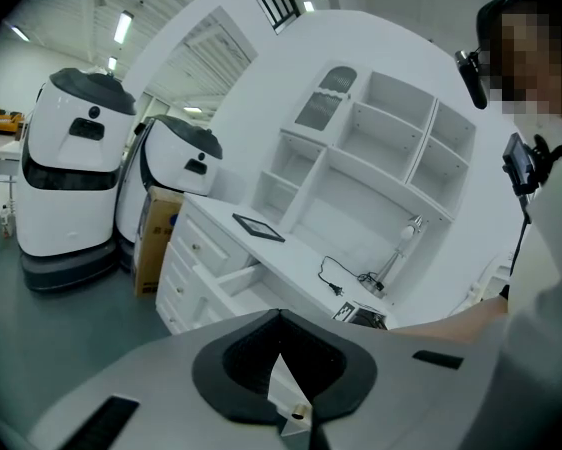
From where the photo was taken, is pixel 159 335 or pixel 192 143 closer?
pixel 159 335

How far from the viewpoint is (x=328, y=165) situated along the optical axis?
84.4 centimetres

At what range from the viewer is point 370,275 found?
68.2 cm

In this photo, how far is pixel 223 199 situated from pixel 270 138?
0.624 metres

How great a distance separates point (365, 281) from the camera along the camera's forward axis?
672 mm

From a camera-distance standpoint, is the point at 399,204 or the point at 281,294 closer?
the point at 281,294

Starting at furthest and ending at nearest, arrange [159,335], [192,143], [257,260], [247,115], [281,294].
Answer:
1. [247,115]
2. [192,143]
3. [159,335]
4. [281,294]
5. [257,260]

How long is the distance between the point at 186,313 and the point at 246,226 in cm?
34.3

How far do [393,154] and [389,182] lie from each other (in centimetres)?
32.6

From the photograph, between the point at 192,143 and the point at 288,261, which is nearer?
the point at 288,261

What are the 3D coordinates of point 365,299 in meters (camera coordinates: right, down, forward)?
(0.344, 0.298, 0.524)

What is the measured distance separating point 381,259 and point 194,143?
4.218 ft

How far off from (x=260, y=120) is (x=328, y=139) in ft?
2.507

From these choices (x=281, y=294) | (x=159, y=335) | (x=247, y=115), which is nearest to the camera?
(x=281, y=294)

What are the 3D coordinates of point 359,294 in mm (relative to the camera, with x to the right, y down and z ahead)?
(322, 281, 540)

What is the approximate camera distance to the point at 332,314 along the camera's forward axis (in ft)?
1.037

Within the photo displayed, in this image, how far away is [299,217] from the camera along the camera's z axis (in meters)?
0.932

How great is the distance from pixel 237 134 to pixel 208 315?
1.422 m

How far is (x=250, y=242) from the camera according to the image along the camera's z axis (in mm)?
448

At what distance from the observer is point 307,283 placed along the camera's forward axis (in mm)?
397

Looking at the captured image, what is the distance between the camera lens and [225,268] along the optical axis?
0.447 meters

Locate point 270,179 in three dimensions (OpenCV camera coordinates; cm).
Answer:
(-6.5, -28.7, 92.9)

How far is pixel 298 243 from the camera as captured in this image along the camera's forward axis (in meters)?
0.807
